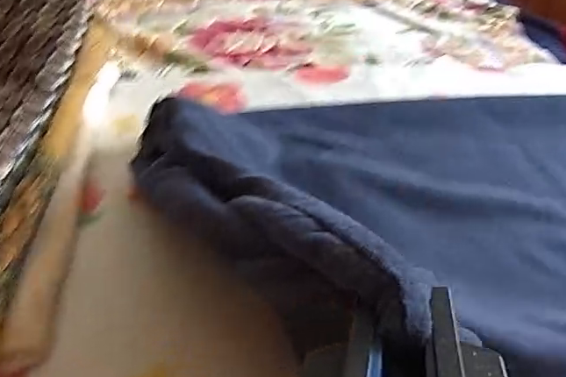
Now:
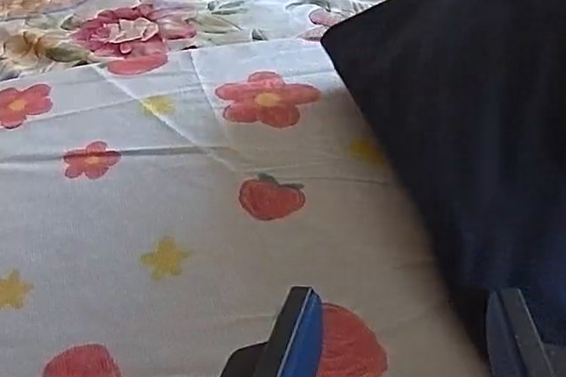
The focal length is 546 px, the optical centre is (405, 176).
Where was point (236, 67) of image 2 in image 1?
[414, 84]
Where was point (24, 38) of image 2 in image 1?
[137, 39]
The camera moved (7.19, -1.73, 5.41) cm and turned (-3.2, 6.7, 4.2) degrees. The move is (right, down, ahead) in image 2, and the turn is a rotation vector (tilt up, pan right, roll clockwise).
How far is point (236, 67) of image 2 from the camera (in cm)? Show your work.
Match in image 1: (414, 84)
Lens distortion: too large to triangulate
Estimated depth ~ 37.2 cm
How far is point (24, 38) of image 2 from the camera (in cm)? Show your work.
Match in image 1: (137, 39)
Lens distortion: too large to triangulate
Estimated depth ~ 86.2 cm
